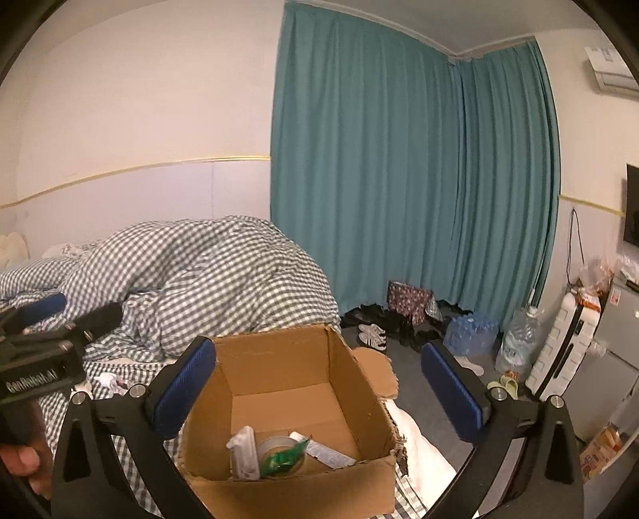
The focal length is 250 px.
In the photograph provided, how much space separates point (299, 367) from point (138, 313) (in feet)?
1.312

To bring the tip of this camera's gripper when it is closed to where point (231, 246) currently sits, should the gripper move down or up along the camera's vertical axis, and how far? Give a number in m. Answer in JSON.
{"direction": "up", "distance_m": 0.093}

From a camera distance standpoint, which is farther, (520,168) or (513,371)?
(520,168)

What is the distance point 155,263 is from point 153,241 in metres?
0.058

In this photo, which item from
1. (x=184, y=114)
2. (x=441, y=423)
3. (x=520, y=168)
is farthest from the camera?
(x=520, y=168)

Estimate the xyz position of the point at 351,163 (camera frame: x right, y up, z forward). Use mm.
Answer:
(210, 683, 1509)

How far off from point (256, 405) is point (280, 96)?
1514mm

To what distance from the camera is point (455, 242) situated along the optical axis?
1.965m

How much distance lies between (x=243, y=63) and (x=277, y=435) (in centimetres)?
170.3

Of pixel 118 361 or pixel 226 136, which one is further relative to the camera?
pixel 226 136

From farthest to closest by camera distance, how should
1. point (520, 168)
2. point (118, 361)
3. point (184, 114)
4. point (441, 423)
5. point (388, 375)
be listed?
point (520, 168)
point (184, 114)
point (441, 423)
point (118, 361)
point (388, 375)

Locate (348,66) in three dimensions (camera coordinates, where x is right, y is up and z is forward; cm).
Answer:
(19.5, 138.3, 126.5)

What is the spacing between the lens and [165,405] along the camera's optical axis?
6.3 centimetres

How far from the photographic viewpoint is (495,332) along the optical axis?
138.9 centimetres

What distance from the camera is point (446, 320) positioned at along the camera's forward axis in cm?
181.2

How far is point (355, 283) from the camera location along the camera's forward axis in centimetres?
184.7

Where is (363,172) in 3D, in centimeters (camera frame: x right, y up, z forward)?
(30.0, 64.8, 157.9)

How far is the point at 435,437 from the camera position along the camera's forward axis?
2.790ft

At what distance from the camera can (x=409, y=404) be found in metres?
1.077

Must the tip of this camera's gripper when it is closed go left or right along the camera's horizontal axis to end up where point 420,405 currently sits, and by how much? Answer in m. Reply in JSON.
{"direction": "right", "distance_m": 0.521}

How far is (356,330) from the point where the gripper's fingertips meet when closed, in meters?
1.691

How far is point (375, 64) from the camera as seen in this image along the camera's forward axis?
4.273ft

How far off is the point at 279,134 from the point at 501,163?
5.465 ft

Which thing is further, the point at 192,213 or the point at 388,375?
the point at 192,213

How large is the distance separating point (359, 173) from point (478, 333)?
4.393 ft

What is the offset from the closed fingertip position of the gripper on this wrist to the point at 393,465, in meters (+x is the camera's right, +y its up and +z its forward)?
(0.073, -0.162, 0.050)

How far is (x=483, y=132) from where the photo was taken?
4.939ft
